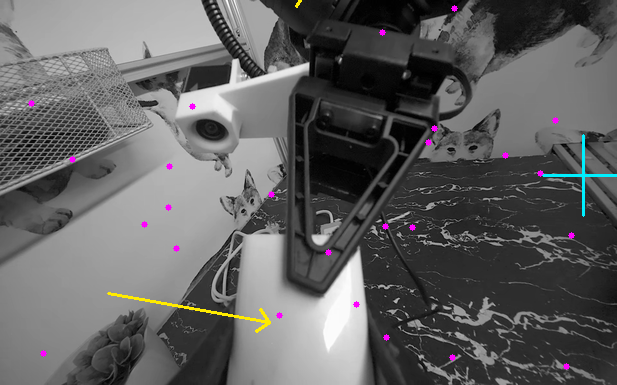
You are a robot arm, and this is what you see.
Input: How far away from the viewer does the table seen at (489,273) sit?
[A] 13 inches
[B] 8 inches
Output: A
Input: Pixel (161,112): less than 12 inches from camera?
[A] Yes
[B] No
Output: B
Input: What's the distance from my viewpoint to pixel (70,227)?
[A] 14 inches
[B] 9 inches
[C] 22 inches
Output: A
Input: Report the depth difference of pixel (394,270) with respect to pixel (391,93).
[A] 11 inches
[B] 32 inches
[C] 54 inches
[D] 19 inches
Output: A
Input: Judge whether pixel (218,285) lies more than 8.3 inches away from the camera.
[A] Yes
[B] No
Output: A
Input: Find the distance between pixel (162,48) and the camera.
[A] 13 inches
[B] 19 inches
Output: B
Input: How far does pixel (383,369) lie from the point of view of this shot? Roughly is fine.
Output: 3 inches.
